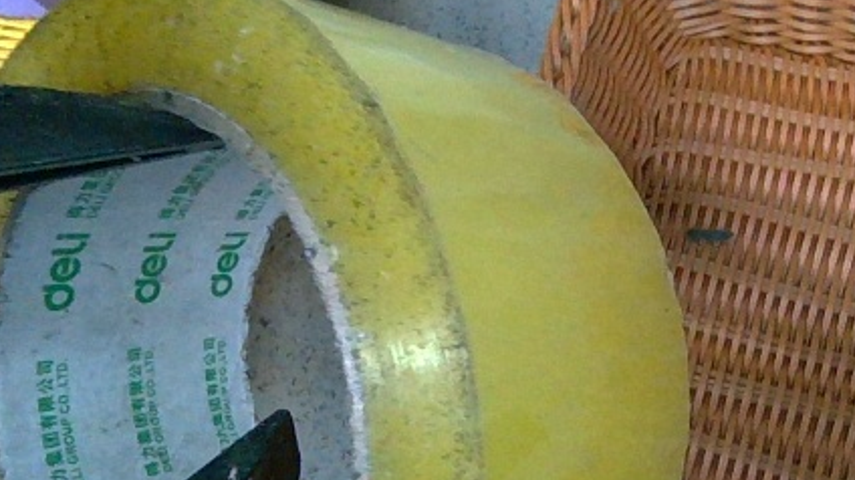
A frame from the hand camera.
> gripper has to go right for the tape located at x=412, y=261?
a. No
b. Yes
a
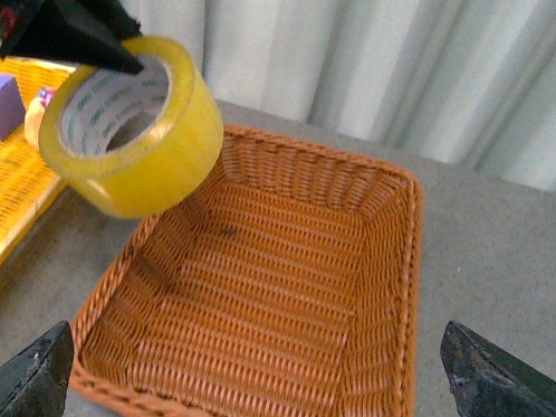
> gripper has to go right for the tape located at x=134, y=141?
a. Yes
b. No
b
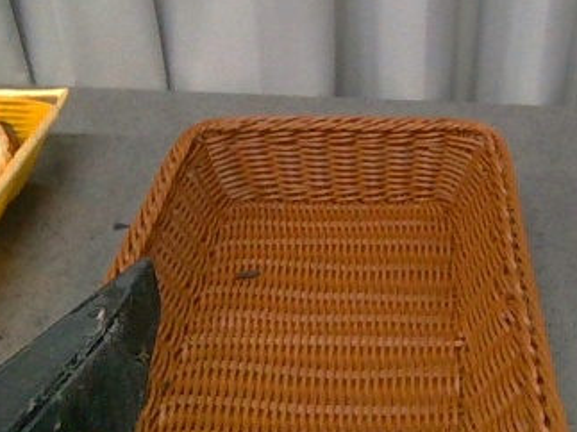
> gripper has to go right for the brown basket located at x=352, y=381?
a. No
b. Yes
a
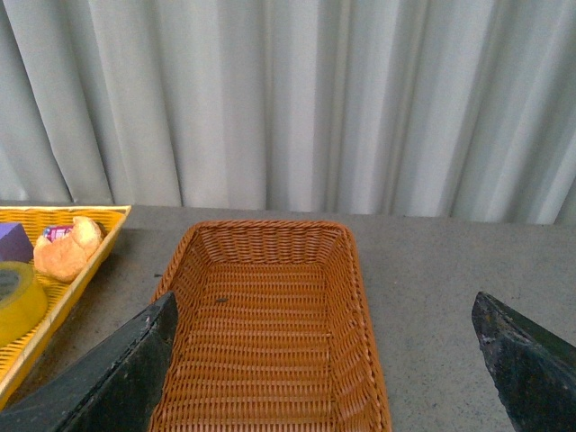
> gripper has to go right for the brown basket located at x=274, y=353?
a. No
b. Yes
a
